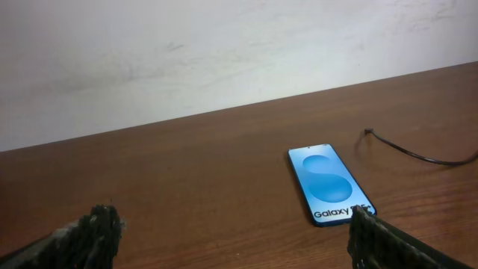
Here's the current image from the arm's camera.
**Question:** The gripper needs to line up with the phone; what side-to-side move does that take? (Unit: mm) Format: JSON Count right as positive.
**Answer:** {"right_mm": 125}

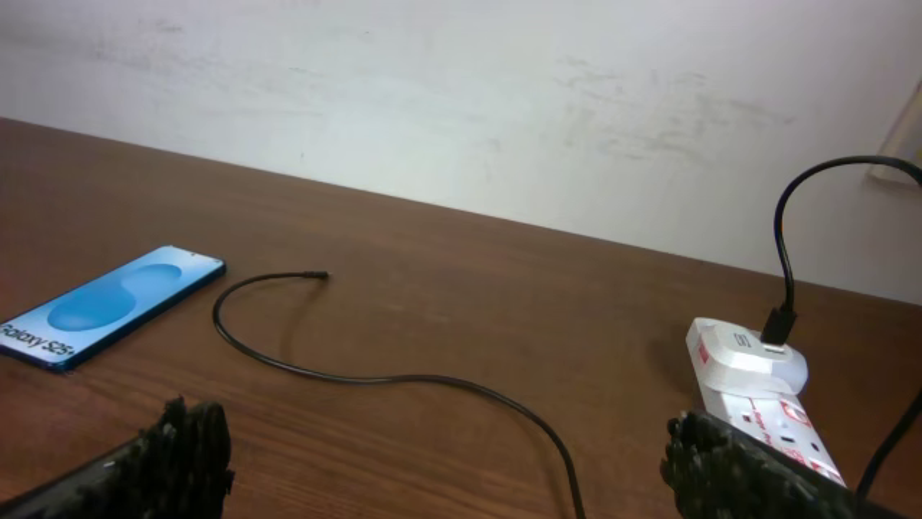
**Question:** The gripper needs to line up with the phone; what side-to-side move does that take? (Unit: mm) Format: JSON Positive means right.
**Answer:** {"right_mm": -286}

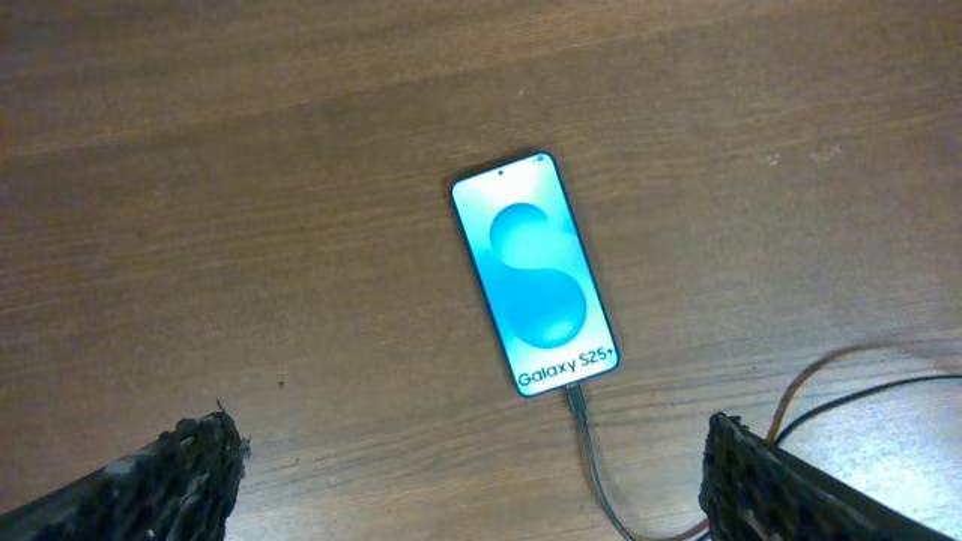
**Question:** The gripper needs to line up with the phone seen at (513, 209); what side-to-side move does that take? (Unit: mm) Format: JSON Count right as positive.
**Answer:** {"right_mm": 21}

